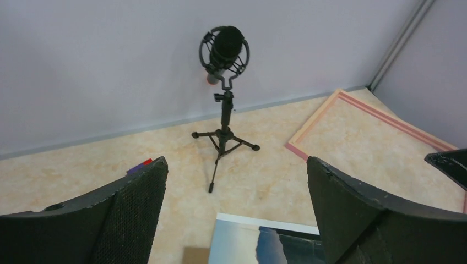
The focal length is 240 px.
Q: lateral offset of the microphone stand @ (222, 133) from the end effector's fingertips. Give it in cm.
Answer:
left 3.2
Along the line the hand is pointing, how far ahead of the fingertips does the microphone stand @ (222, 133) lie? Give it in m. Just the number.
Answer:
0.247
